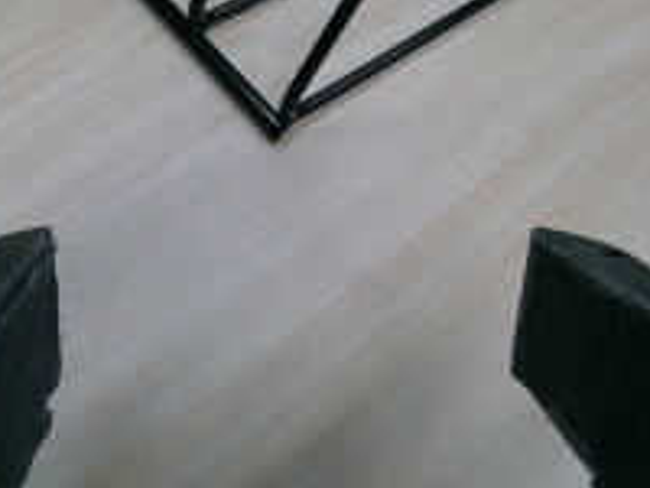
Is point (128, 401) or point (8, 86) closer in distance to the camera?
point (128, 401)

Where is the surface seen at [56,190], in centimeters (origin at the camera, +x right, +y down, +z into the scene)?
(-5.6, -1.1, 14.0)

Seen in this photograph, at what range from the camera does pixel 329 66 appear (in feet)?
0.552

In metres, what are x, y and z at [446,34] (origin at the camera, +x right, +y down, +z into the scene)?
(0.029, -0.052, 0.180)

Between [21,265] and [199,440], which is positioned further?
[199,440]

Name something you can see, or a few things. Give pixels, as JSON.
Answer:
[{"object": "wire rack", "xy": [277, 125]}]

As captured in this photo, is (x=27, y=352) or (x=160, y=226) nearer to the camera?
(x=27, y=352)

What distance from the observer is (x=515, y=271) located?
15.3 cm

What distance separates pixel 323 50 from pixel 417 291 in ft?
0.177

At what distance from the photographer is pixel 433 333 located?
143 millimetres

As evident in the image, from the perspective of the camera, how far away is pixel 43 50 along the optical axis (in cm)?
15.4

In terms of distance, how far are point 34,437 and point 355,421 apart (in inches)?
2.53

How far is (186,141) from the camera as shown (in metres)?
0.151

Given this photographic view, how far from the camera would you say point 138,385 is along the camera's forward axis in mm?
126

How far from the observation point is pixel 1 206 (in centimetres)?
13.6

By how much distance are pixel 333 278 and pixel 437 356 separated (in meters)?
0.025

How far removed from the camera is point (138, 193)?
0.143 m

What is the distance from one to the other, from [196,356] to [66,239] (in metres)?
0.036
